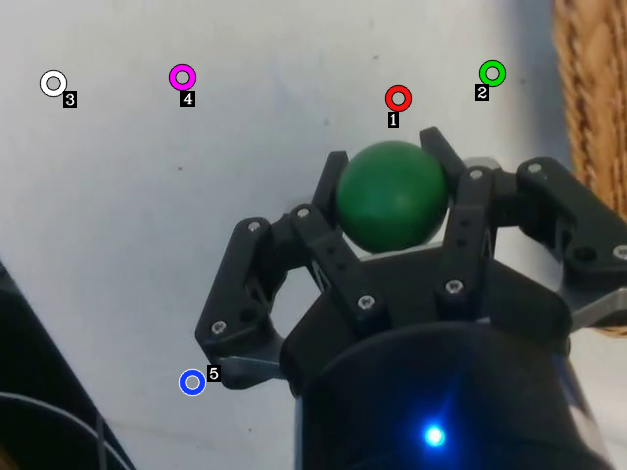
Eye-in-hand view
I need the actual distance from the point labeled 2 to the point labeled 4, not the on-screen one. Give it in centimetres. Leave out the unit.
19.8
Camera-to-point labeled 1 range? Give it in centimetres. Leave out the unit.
38.8
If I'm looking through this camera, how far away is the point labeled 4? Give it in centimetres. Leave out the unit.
39.2
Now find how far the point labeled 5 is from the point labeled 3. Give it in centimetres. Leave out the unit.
31.4
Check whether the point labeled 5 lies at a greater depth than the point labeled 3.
Yes.
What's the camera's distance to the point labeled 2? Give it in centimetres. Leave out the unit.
37.3
